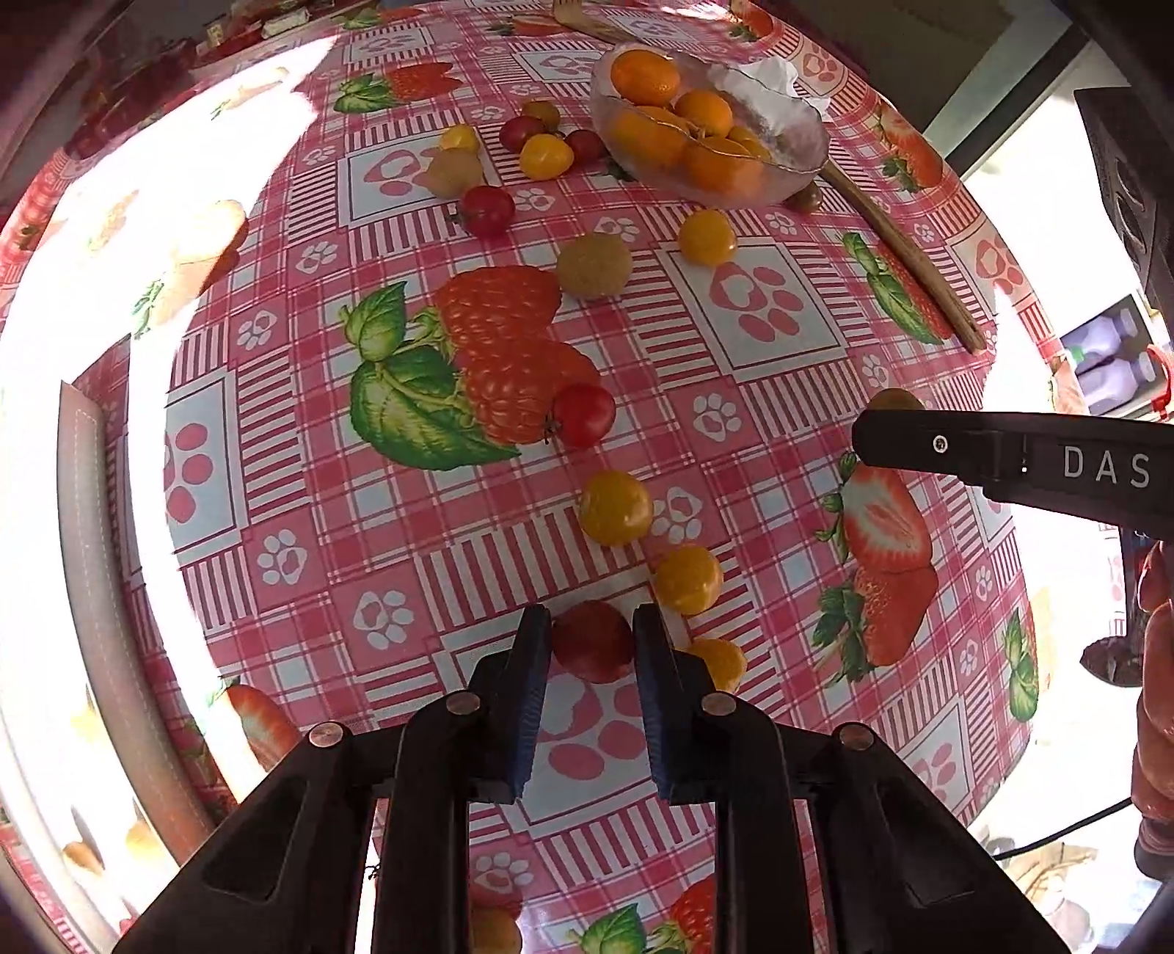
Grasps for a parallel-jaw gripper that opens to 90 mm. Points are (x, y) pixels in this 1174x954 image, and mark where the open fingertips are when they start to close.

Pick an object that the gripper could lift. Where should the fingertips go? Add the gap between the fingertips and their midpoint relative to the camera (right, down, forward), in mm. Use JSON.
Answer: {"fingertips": [[503, 512], [709, 509]], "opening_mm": 66, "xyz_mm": [6, 3, 139]}

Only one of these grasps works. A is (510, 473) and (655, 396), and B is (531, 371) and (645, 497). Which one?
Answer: A

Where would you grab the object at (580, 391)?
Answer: [[497, 415], [659, 431]]

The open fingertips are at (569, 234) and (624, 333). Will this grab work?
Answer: Yes

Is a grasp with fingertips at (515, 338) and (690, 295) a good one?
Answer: No

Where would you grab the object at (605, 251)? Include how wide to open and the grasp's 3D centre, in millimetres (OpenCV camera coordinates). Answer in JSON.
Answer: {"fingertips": [[526, 266], [652, 297]], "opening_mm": 49, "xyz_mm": [0, -82, 156]}

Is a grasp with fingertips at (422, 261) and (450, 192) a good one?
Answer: No

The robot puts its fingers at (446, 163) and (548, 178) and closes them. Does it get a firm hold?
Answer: No

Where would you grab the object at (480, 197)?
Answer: [[426, 219], [544, 230]]

